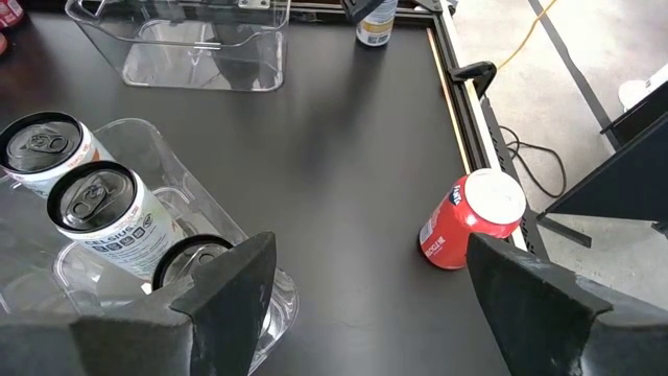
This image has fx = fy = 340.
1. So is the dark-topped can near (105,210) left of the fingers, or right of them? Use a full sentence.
Relative to my fingers, the dark-topped can near (105,210) is on my left.
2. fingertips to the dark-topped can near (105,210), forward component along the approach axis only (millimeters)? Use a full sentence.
Depth-wise, along the approach, the dark-topped can near (105,210) lies in front of the fingers by 105 mm.
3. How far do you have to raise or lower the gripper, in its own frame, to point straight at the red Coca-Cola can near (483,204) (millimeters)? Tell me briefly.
It's 56 mm down.
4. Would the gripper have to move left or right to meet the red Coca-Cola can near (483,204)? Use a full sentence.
Aligning the TCP with the red Coca-Cola can near (483,204) requires a shift to the right.
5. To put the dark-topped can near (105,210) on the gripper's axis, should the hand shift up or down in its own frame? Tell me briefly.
It's down in the gripper's frame.
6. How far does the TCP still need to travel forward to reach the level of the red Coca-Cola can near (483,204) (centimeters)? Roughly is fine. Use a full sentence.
The red Coca-Cola can near (483,204) lies ahead of the gripper tips, along the gripper axis, by 17 cm.
